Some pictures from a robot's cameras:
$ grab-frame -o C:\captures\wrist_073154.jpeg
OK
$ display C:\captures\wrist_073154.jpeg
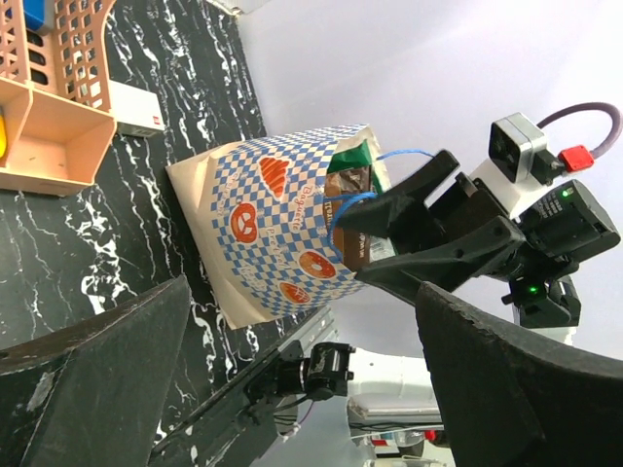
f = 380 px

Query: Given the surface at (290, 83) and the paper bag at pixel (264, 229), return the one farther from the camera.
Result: surface at (290, 83)
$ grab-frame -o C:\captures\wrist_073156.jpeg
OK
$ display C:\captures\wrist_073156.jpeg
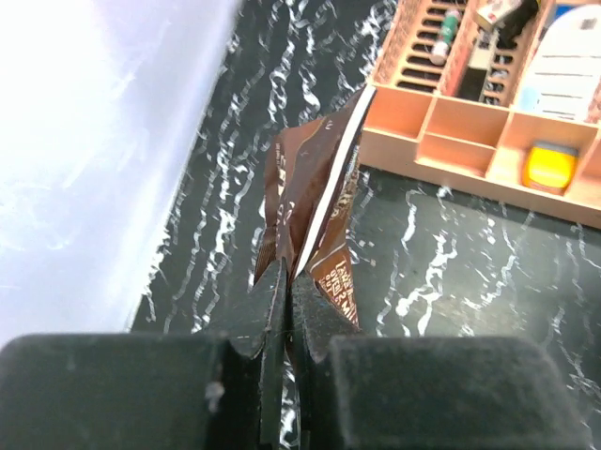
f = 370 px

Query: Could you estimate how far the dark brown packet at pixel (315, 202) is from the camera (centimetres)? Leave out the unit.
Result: 13.2
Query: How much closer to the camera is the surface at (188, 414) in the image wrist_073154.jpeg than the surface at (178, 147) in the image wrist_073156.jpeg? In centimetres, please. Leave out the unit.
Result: 8.5
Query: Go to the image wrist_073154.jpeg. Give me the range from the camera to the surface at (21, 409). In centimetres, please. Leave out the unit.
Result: 6.1
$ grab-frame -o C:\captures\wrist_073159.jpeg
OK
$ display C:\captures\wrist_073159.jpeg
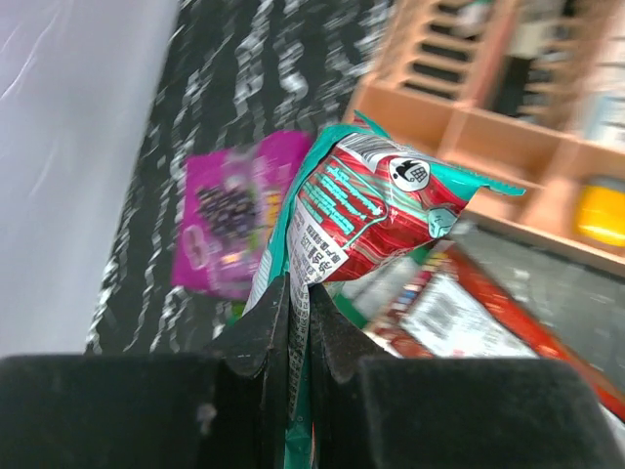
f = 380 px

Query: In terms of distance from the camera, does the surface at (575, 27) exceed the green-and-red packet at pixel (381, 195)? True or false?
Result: true
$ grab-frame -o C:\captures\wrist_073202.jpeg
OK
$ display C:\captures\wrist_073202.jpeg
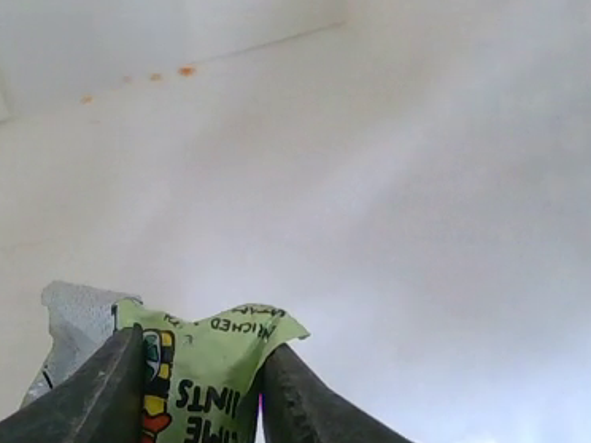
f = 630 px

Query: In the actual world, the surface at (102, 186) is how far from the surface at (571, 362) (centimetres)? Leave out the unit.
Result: 24.7
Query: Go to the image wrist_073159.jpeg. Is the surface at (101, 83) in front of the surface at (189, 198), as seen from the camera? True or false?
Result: false
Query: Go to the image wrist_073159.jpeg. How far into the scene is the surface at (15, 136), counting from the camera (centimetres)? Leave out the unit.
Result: 35.4
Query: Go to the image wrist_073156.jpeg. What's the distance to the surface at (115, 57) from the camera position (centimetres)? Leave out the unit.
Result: 46.1
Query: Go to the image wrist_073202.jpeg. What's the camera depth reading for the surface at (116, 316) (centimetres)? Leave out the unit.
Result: 13.8
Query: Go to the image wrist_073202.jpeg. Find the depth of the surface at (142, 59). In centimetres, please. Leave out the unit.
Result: 30.6
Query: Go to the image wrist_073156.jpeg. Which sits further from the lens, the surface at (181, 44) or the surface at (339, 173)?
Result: surface at (181, 44)
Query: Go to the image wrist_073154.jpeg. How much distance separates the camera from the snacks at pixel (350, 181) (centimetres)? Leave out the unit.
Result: 46.7
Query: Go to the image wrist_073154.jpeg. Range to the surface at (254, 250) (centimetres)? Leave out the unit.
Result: 47.2
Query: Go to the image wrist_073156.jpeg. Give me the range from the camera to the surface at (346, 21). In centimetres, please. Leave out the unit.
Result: 59.4
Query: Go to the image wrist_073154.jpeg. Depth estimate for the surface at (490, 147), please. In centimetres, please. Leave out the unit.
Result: 32.0
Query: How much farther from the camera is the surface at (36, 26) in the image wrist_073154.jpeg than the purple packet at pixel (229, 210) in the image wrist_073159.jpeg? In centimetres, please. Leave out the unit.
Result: 7.6
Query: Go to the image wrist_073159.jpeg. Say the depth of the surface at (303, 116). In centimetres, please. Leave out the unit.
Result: 42.2
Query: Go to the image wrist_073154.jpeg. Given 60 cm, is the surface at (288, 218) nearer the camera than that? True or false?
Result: true
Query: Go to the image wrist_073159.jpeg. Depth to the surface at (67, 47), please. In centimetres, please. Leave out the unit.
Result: 38.5
